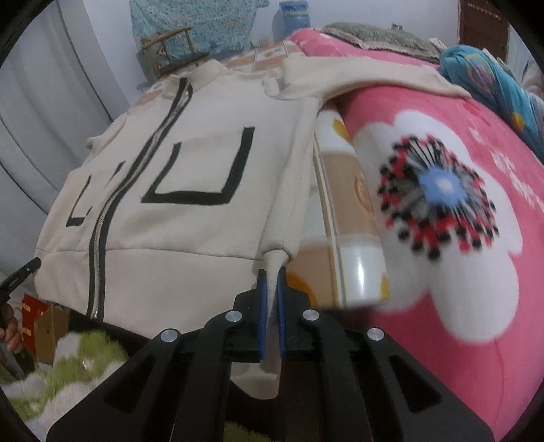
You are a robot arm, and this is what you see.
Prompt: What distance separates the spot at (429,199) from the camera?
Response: 5.6 inches

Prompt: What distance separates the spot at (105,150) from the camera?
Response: 14.7 inches

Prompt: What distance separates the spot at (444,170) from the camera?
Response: 5.6 inches

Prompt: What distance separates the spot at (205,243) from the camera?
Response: 6.1 inches

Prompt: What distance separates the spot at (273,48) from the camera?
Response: 21.4 inches

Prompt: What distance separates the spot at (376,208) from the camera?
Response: 7.5 inches

